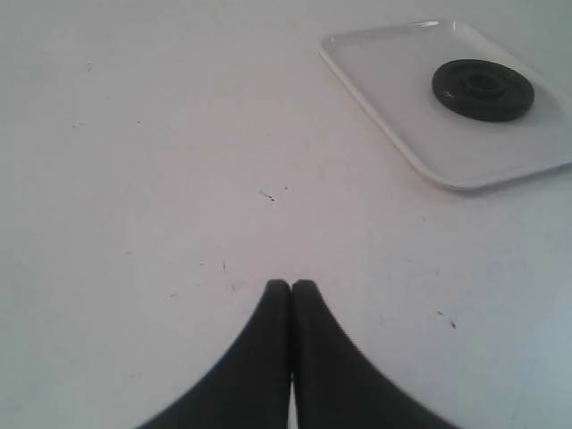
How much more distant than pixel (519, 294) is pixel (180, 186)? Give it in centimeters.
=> Compared with pixel (519, 294), pixel (180, 186) is farther from the lens by 5.5 cm.
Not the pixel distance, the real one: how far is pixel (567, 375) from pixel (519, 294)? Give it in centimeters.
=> Pixel (567, 375) and pixel (519, 294) sit about 5.0 cm from each other.
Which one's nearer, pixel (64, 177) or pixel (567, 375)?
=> Comparing pixel (64, 177) and pixel (567, 375), the smaller distance from the camera belongs to pixel (567, 375).
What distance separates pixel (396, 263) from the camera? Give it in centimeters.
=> In this image, the depth of pixel (396, 263) is roughly 28.0 cm.
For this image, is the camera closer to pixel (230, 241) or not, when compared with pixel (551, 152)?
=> yes
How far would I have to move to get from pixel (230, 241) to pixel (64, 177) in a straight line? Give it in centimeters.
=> The segment joining pixel (230, 241) and pixel (64, 177) has a length of 13.8 cm.
